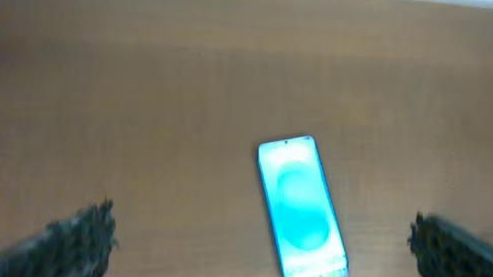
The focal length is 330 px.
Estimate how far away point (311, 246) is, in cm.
36.1
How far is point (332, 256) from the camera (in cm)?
36.2
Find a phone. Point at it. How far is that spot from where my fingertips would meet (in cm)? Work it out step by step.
Where the fingertips would meet: pixel (265, 229), depth ≈ 9.5 cm
Phone: pixel (314, 262), depth ≈ 35.6 cm
Ahead = object depth - fingertip depth = 35.6 - 9.5 = 26.1 cm
Right of the fingertips ≈ 5.0 cm
Down from the fingertips ≈ 12.9 cm
Total distance = √(ahead² + right² + down²) = √(26.1² + 5.0² + 12.9²) = 29.5 cm
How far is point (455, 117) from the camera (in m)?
0.471
